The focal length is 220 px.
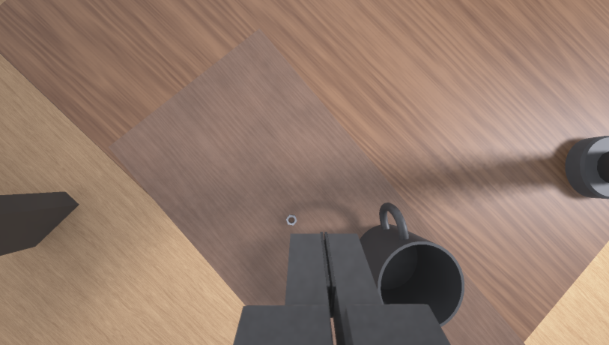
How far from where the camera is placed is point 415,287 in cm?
28.7

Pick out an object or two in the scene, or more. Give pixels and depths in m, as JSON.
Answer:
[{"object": "nut", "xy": [291, 223], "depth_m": 0.301}, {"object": "mug", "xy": [412, 268], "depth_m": 0.307}]

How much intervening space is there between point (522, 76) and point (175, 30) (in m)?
0.50

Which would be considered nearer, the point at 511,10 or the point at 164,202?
the point at 164,202

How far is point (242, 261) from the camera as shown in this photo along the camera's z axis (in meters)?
0.30

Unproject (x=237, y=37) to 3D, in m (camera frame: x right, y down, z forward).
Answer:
(-0.091, -0.184, 0.311)

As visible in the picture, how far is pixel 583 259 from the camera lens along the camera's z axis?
12.72 inches

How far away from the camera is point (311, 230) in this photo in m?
0.31

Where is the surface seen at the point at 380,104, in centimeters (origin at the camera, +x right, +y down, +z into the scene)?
(10.9, -9.6, 31.7)

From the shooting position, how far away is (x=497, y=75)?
325 mm

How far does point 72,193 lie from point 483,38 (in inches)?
66.20

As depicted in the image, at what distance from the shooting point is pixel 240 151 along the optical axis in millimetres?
306

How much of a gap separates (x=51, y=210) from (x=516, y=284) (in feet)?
5.28

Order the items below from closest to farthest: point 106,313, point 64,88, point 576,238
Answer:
point 64,88
point 576,238
point 106,313

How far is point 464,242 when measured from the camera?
316 millimetres

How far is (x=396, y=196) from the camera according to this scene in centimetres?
31.3

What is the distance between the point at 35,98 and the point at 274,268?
1647mm
